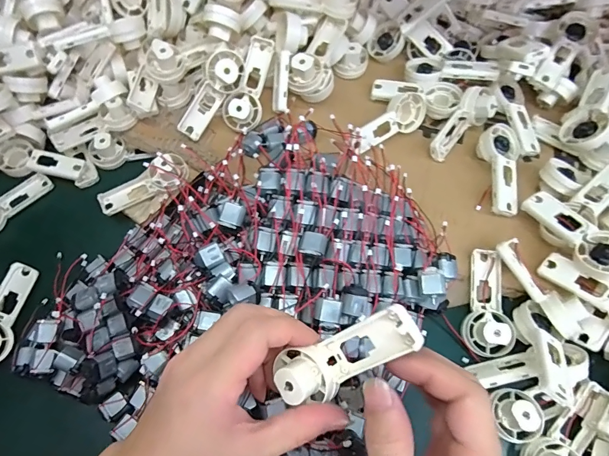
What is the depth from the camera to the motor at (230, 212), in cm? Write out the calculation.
Edges: (231, 200), (231, 228)
Actual size across the line of sight ≈ 2.3 cm
Size in pixels = 228 - 200 = 28 px
Focal length ≈ 380 px
Distance from the camera = focal length · actual size / size in pixels = 380 · 2.3 / 28 = 31.2 cm
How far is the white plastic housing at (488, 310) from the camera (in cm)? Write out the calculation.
Edges: (474, 249), (496, 358)
Actual size across the line of sight ≈ 9.9 cm
Size in pixels = √((496 - 474)² + (358 - 249)²) = 111 px
Distance from the camera = focal length · actual size / size in pixels = 380 · 9.9 / 111 = 33.9 cm
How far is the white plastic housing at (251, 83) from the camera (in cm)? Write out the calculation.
Edges: (264, 38), (236, 132)
Actual size across the line of sight ≈ 10.1 cm
Size in pixels = √((264 - 236)² + (132 - 38)²) = 98 px
Distance from the camera = focal length · actual size / size in pixels = 380 · 10.1 / 98 = 39.2 cm
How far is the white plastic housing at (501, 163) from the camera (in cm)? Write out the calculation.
Edges: (498, 123), (498, 215)
Actual size across the line of sight ≈ 9.1 cm
Size in pixels = 215 - 123 = 92 px
Distance from the camera = focal length · actual size / size in pixels = 380 · 9.1 / 92 = 37.6 cm
